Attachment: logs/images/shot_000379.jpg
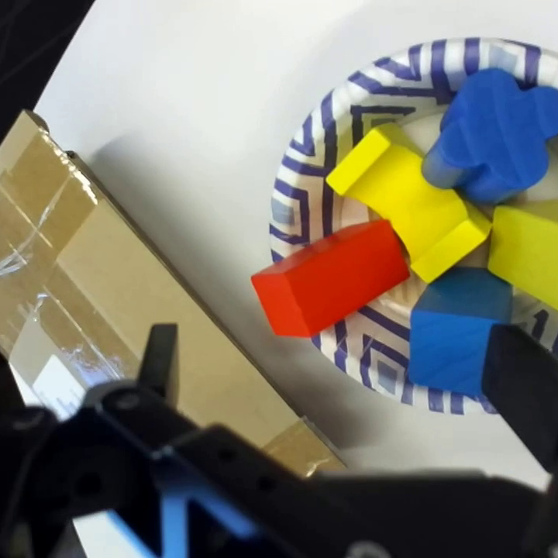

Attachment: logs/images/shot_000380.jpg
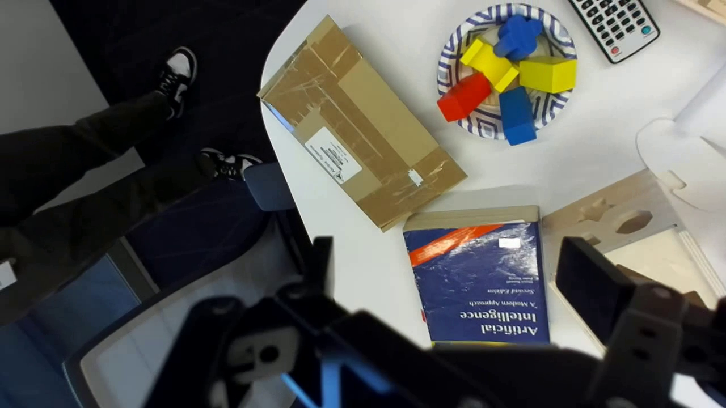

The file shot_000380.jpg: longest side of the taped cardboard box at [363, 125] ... 25.6 cm
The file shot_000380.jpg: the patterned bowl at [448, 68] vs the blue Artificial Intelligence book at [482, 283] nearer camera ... The patterned bowl
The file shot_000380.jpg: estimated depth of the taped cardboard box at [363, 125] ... 52.8 cm
